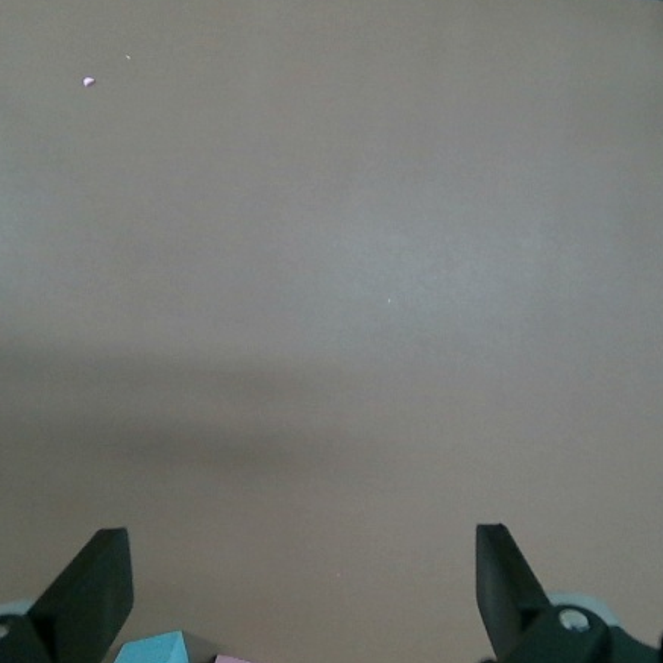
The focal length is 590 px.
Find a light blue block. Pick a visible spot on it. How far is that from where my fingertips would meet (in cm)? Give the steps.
Where the fingertips would meet: at (304, 533), depth ≈ 16.4 cm
Light blue block: at (160, 657), depth ≈ 55.2 cm
Forward = object depth - fingertip depth = 55.2 - 16.4 = 38.8 cm
Right of the fingertips ≈ -16.3 cm
Down from the fingertips ≈ 26.1 cm
Total distance = √(forward² + right² + down²) = √(38.8² + (-16.3)² + 26.1²) = 49.5 cm
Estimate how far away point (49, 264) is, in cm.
58.1
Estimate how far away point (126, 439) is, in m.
0.586
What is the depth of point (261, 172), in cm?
58.4
